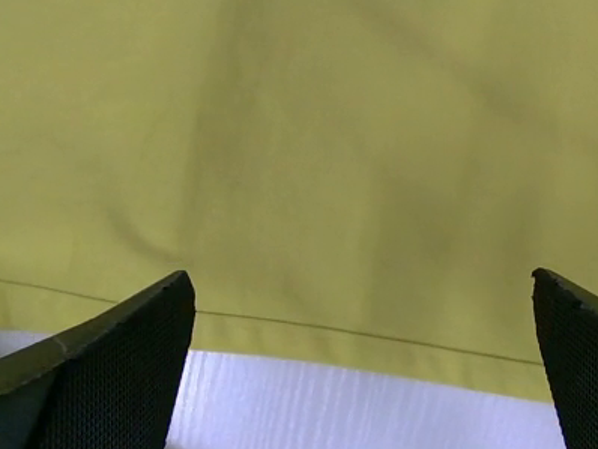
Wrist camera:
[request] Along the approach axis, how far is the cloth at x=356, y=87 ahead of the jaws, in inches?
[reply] 4.6 inches or so.
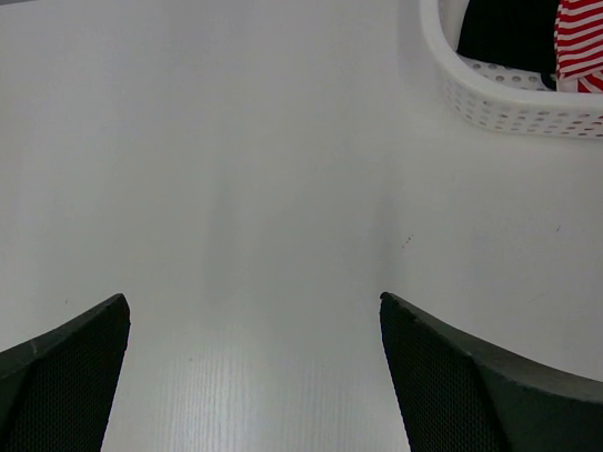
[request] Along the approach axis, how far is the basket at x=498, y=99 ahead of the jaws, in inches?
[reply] 6.1 inches or so.
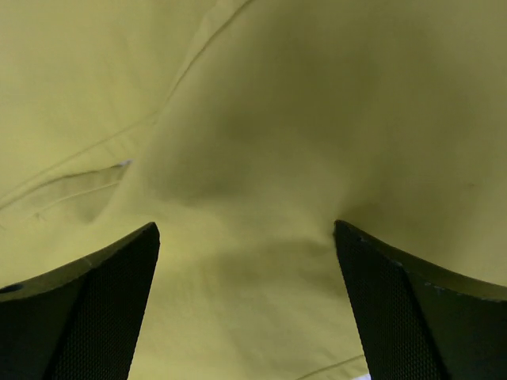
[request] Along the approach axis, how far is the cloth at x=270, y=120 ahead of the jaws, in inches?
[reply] 1.5 inches or so.
